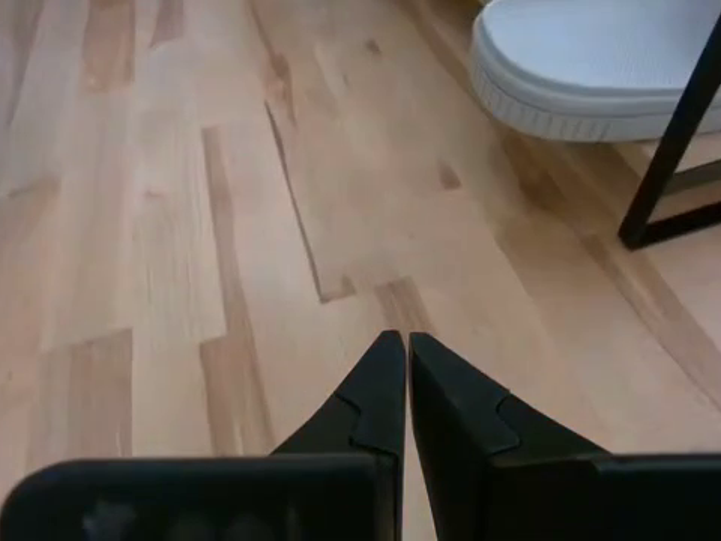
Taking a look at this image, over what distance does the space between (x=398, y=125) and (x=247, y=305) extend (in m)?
0.142

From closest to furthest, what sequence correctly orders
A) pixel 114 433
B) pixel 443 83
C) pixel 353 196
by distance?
pixel 114 433
pixel 353 196
pixel 443 83

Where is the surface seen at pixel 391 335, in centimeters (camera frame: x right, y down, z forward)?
(0.7, 1.4, 10.3)

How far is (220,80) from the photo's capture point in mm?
345

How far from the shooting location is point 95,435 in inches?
7.95

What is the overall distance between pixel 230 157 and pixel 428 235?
0.134m

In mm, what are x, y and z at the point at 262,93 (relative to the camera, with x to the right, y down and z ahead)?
(-66, -118, 328)

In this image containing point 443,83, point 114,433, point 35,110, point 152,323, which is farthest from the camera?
point 35,110

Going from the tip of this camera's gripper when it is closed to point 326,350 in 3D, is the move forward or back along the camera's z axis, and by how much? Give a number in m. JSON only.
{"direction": "forward", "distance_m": 0.102}

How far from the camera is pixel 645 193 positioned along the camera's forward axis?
0.649 ft

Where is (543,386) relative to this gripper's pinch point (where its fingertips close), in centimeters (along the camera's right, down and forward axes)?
(5.8, 2.7, 8.0)

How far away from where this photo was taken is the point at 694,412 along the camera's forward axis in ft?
0.577

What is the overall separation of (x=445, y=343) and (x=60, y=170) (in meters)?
0.263

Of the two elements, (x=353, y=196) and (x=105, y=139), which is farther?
(x=105, y=139)

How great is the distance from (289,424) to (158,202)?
0.512 ft

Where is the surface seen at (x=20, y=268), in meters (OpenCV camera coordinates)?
(-0.180, -0.001, 0.262)

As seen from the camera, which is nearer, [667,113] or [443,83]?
[667,113]

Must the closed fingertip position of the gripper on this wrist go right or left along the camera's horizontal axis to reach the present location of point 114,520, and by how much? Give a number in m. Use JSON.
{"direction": "left", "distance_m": 0.031}

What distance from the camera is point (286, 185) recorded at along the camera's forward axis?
0.274 metres

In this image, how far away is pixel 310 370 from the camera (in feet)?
0.677

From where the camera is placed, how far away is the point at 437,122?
0.948 feet

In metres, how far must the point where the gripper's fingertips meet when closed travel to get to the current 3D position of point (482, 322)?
0.107

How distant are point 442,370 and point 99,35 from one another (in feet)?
1.491

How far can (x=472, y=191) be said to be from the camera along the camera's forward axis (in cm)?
25.3

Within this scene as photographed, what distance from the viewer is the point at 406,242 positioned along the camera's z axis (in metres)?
0.239

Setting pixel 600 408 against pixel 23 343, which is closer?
pixel 600 408

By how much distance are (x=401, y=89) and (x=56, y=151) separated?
0.748 feet
